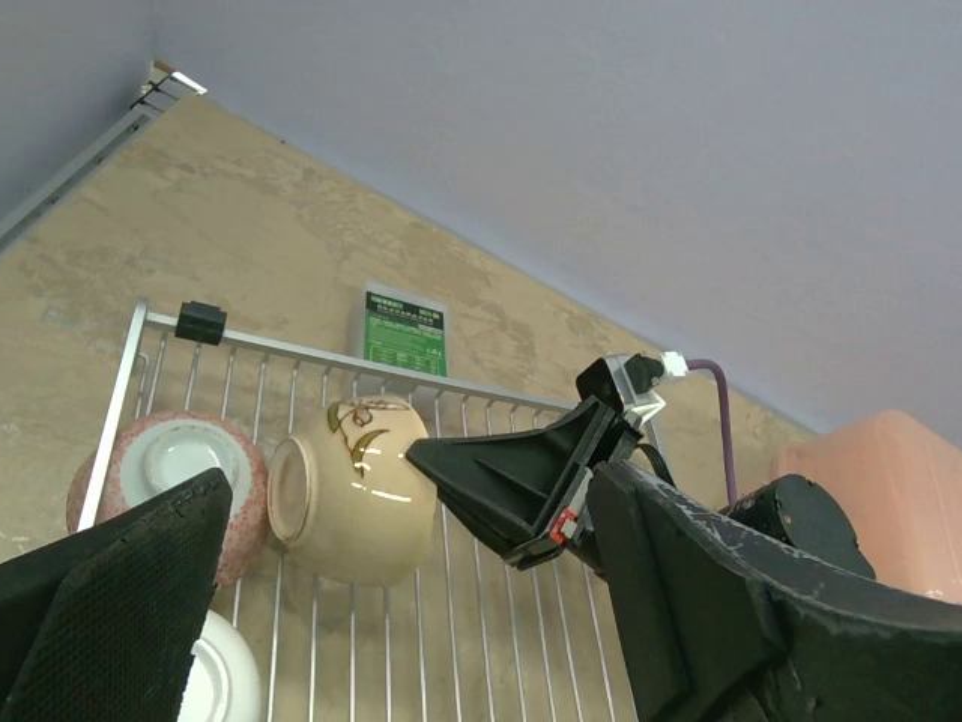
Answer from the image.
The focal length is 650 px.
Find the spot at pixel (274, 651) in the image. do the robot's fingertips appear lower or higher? higher
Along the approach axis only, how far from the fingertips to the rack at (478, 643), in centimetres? 9.0 centimeters
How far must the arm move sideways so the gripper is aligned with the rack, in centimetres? 2.6 centimeters to the right
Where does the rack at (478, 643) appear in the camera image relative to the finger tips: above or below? below
